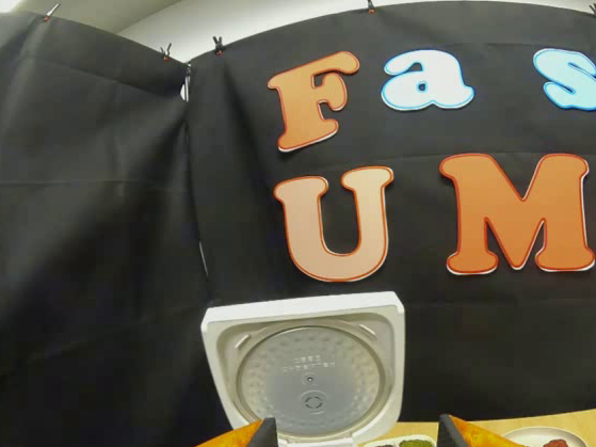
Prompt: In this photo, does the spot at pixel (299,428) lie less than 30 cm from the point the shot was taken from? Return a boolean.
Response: false

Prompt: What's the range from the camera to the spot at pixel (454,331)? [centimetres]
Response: roughly 69.0 cm

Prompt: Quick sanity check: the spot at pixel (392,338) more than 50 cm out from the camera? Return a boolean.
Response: false

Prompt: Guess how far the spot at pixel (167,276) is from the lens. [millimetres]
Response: roughly 922 mm

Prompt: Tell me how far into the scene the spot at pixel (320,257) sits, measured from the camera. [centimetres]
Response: roughly 89.1 cm

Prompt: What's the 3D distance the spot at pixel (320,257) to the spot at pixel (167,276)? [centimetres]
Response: roughly 44.2 cm

